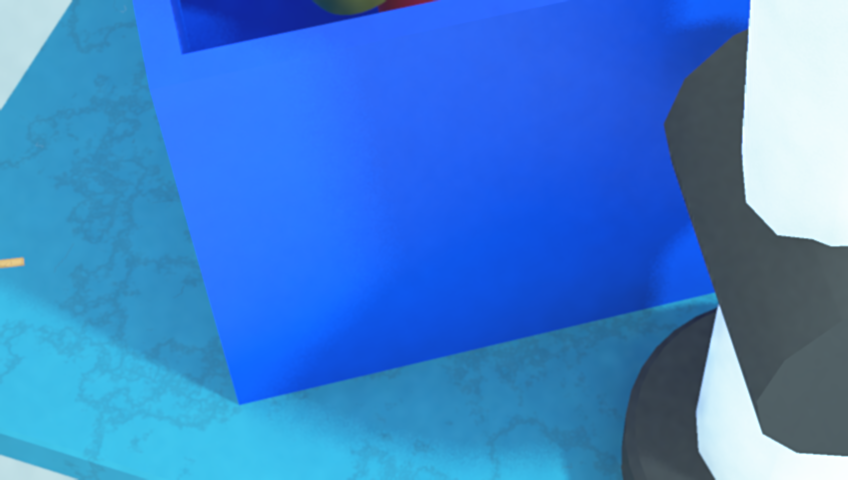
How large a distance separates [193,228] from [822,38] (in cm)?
27.6

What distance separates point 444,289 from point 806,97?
0.271 m

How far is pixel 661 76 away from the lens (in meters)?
0.594

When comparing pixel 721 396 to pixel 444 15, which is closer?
pixel 444 15

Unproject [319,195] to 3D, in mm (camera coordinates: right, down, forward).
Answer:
(-41, -17, 601)

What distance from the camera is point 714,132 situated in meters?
0.524

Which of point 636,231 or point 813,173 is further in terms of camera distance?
point 636,231

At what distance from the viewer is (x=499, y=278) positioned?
0.679 m

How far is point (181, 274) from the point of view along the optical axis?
0.754 metres

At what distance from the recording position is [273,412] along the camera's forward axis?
707mm

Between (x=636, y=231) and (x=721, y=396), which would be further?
(x=636, y=231)

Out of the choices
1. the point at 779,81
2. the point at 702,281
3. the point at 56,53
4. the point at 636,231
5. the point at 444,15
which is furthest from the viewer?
the point at 56,53

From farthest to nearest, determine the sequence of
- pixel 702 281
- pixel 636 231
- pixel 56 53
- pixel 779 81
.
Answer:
pixel 56 53
pixel 702 281
pixel 636 231
pixel 779 81

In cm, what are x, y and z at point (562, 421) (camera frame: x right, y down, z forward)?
(6.3, 8.2, 69.8)

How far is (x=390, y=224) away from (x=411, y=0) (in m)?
0.191

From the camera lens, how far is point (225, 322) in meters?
0.654

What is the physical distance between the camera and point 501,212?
640 mm

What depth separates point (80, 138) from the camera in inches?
31.76

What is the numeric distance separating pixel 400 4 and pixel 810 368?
0.366 metres

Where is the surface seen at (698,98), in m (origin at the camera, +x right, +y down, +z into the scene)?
(0.095, -0.049, 0.535)

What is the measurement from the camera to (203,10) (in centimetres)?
85.3

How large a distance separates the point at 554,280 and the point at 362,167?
136 mm

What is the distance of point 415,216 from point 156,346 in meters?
0.171
